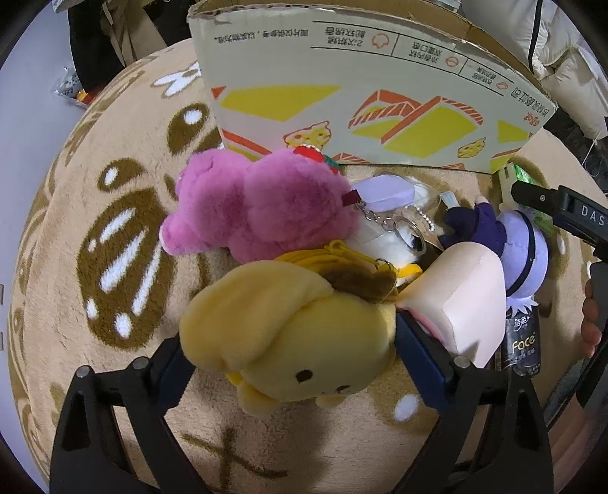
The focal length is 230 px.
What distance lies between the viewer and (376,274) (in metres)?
0.095

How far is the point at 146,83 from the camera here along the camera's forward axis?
206 mm

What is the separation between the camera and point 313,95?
0.096 m

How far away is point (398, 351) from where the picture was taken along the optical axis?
9.6 centimetres

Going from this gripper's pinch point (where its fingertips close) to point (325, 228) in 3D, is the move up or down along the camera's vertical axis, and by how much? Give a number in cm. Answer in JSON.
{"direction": "up", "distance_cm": 4.3}

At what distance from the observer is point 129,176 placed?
6.03 inches

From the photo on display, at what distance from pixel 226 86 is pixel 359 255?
0.319 ft

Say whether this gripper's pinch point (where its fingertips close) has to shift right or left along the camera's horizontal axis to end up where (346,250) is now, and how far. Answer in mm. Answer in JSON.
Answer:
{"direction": "right", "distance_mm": 20}

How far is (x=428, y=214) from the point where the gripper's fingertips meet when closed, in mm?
116

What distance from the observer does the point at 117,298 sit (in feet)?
0.434

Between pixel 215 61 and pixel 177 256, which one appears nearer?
pixel 215 61

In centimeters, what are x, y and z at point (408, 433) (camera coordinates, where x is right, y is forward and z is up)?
(7.9, 11.7, -13.5)

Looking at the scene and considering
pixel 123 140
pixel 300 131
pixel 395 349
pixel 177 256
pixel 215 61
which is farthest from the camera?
pixel 123 140

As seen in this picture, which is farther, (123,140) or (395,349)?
(123,140)

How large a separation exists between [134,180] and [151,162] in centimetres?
2.1

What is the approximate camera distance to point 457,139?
0.126 meters

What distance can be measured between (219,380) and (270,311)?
90 mm

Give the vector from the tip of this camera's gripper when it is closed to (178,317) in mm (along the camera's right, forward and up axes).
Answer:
(-79, 2, -10)

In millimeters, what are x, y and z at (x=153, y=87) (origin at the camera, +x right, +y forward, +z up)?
(-185, 198, 201)

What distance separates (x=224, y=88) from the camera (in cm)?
8.5

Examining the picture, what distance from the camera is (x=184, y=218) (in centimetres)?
11.4

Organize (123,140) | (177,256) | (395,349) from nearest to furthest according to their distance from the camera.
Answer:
1. (395,349)
2. (177,256)
3. (123,140)

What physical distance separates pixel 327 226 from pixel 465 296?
0.070m

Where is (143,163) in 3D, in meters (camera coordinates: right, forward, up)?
(-0.133, 0.156, 0.071)

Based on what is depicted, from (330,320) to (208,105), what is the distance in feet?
0.683

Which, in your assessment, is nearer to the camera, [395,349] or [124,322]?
[395,349]

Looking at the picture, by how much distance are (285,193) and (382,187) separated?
0.076 metres
